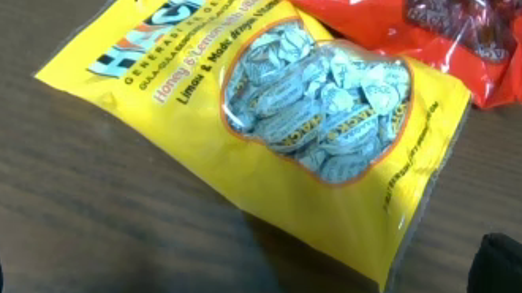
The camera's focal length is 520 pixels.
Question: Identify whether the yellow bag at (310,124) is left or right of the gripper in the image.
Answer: With respect to the fingers, the yellow bag at (310,124) is located on the right.

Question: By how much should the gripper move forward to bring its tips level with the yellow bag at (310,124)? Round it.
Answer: Ignoring sideways offset, the yellow bag at (310,124) is ahead of the fingertips along the approach axis by 9 cm.

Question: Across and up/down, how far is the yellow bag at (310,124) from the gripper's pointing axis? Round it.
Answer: To center the yellow bag at (310,124) on the tool axis, the gripper moves 3 cm right and 3 cm down.

